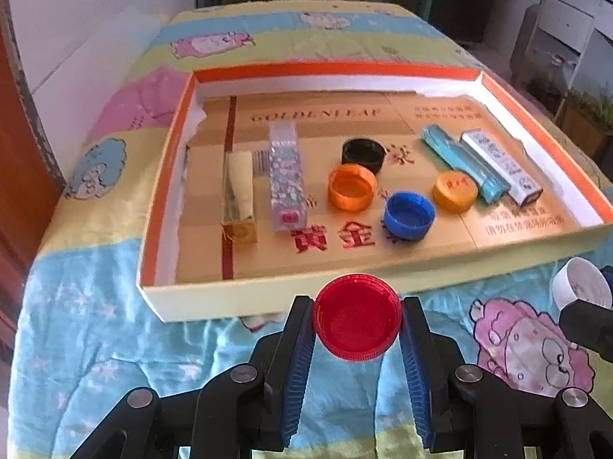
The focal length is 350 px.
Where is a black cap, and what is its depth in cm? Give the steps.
Location: (362, 154)
Edge pixels: (342, 146), (383, 160)
Size in pixels = sqrt((383 - 342)^2 + (160 - 146)^2) = 43 px
Physical size ≈ 3.1 cm
Distance = focal length * physical size / size in pixels = 350 * 3.1 / 43 = 25.2 cm
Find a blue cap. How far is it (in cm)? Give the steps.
Location: (409, 216)
Edge pixels: (384, 211), (434, 222)
Size in pixels = sqrt((434 - 384)^2 + (222 - 211)^2) = 51 px
Physical size ≈ 3.1 cm
Distance = focal length * physical size / size in pixels = 350 * 3.1 / 51 = 21.3 cm
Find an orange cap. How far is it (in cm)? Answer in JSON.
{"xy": [352, 187], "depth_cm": 22.8}
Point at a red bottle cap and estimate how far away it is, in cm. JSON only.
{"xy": [356, 318], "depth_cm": 12.2}
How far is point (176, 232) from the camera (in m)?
0.190
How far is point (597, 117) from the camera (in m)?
1.139
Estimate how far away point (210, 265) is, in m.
0.180
